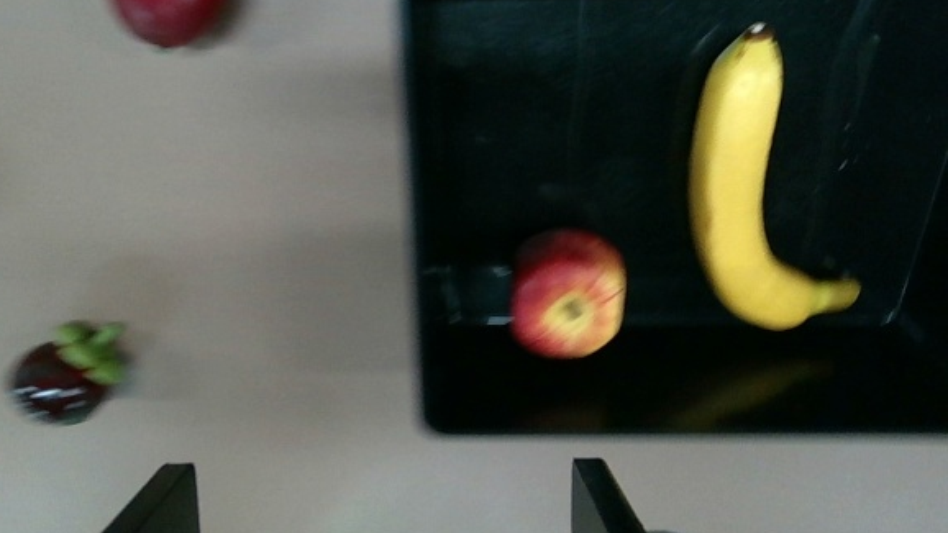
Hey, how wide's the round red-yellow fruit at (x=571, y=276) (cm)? 6.2cm
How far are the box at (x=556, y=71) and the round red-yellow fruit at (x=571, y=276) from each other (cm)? 11.6cm
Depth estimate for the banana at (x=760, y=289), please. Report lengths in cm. 37.6cm
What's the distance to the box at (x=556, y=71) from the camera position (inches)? 14.2in
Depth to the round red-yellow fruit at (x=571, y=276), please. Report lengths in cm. 34.9cm
